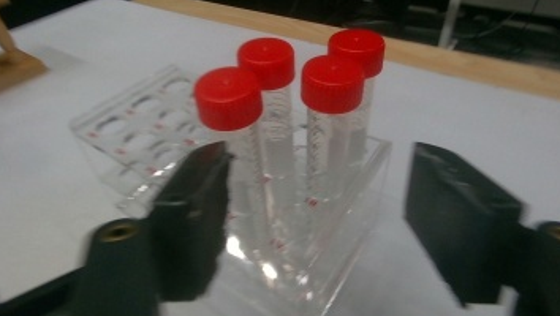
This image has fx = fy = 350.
* **the tubes at [279, 120] camera range:** 13.4 centimeters
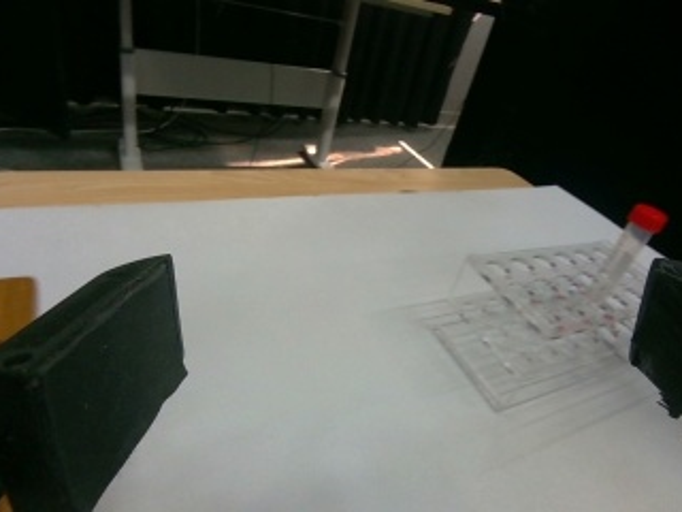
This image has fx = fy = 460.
* **the spot at [331, 474] camera range:** 24.2 centimeters
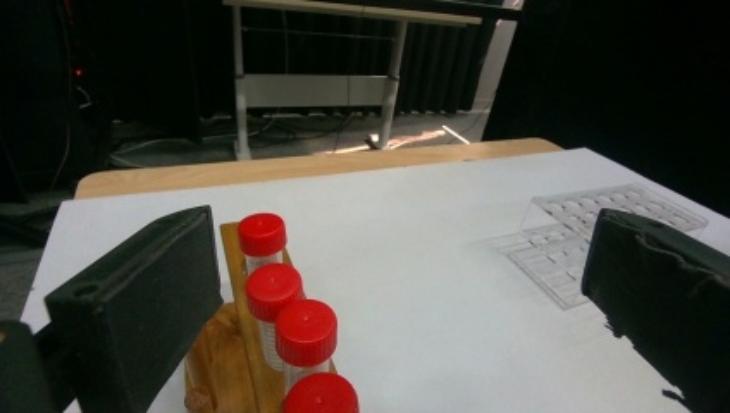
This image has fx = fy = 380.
* **the spot at [24, 281] camera range:** 104.4 centimeters
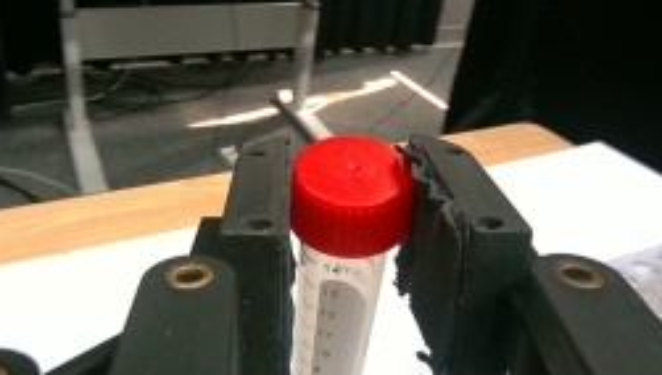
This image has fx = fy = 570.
* **the spot at [578, 67] camera range:** 137.4 centimeters
